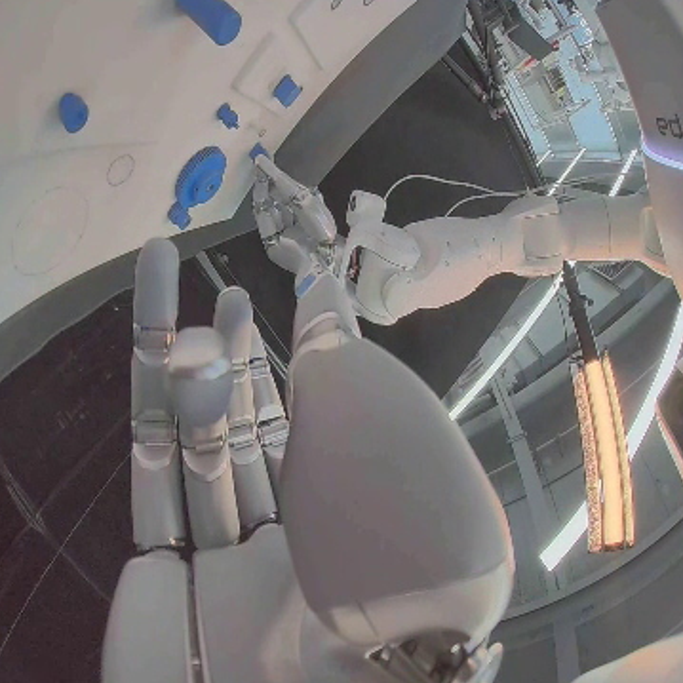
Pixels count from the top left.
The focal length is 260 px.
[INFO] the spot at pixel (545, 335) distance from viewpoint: 244.9 centimetres
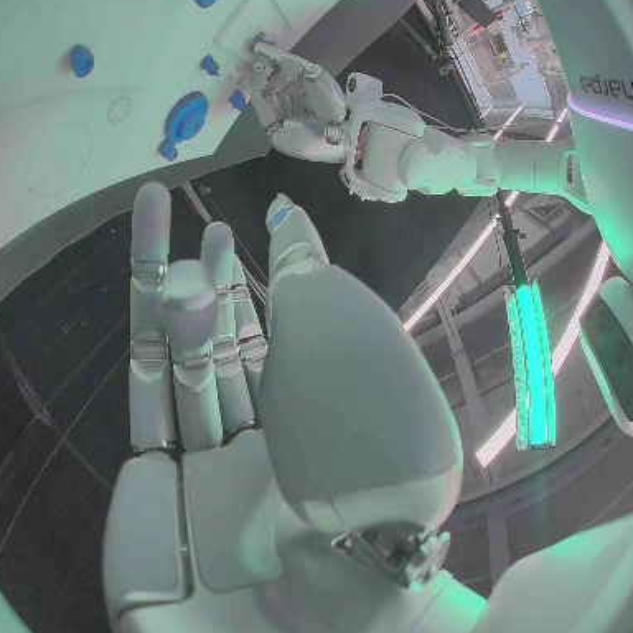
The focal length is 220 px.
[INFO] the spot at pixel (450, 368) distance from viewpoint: 248.9 centimetres
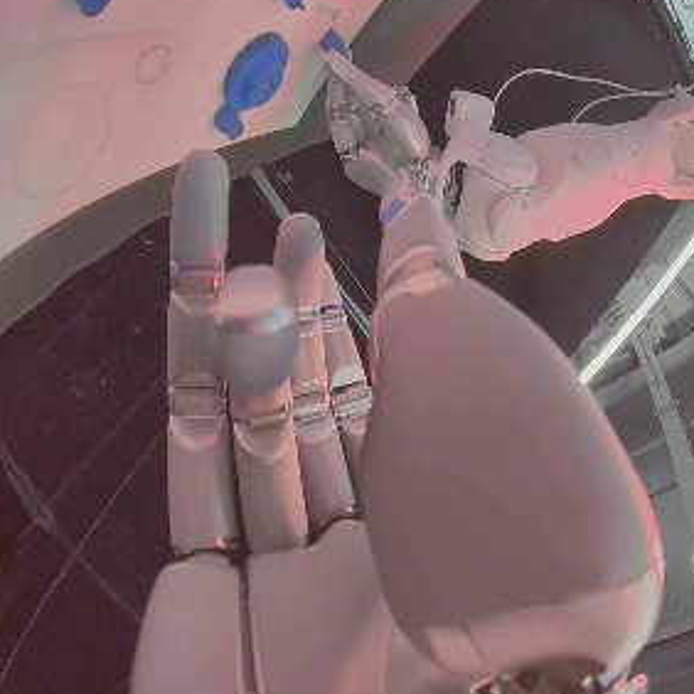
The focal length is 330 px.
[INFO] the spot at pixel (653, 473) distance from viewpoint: 182.5 centimetres
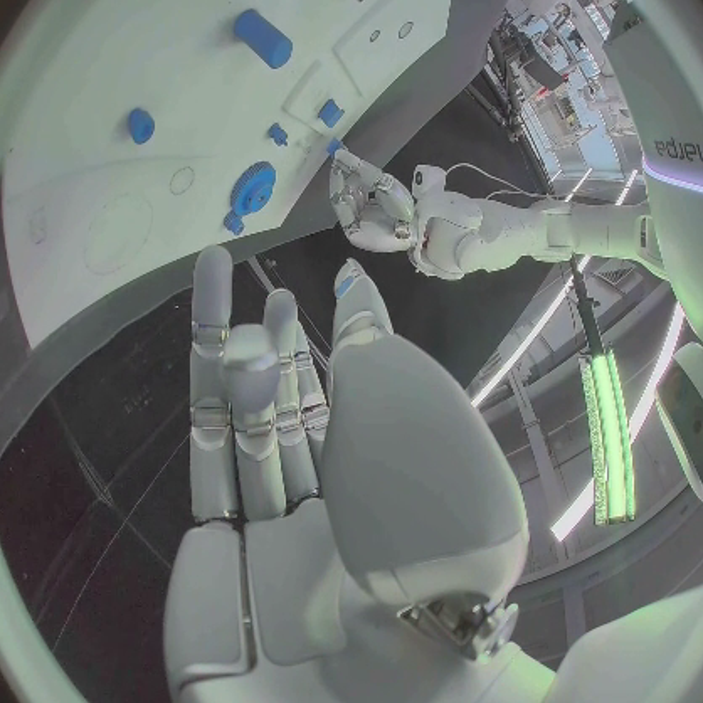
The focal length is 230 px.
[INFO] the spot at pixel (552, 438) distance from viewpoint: 194.6 centimetres
